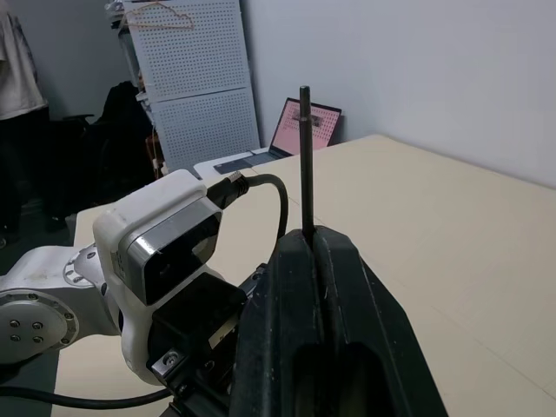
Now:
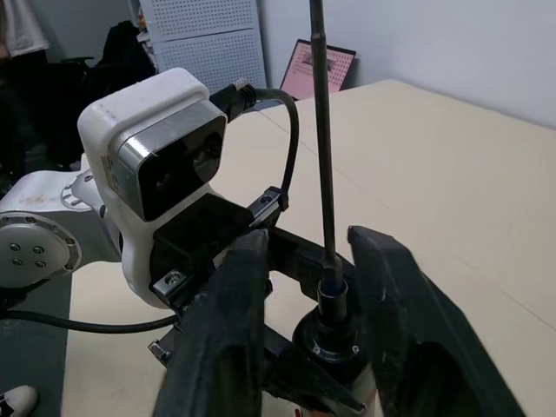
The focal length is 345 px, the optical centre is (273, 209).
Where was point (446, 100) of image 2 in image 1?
[429, 155]
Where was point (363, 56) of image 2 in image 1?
[348, 114]
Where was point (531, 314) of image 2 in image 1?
[523, 379]
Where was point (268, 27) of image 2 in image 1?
[259, 86]
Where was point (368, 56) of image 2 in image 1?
[353, 114]
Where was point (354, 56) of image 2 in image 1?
[340, 114]
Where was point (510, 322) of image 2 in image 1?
[503, 388]
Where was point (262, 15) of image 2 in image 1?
[254, 75]
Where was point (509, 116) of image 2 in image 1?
[489, 170]
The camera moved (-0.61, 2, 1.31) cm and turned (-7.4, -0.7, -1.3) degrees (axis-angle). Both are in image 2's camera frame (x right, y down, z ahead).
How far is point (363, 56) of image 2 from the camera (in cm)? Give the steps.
Same point in image 1: (348, 114)
Lens distortion: small
Without the rotation = (348, 114) rotated by (7.4, 0.7, 1.3) degrees = (359, 66)
Shift in y = 66 - 56 = 10 px
Pixels from centre = 66 - 209 = -143 px
Depth = (focal length · move down - pixels from centre · move ahead) / shift = (345 · 2 - (-143) · 1.31) / 10 = (690 - (-187.33)) / 10 = 877.33 / 10 = 87.7 cm
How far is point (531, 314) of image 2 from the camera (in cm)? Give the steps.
Same point in image 1: (523, 379)
Lens distortion: small
Without the rotation = (523, 379) rotated by (7.4, 0.7, 1.3) degrees = (513, 333)
Shift in y = 333 - 314 = 19 px
Pixels from centre = 333 - 209 = 124 px
Depth = (focal length · move down - pixels from centre · move ahead) / shift = (345 · 2 - 124 · 1.31) / 19 = (690 - 162.44) / 19 = 527.56 / 19 = 27.8 cm
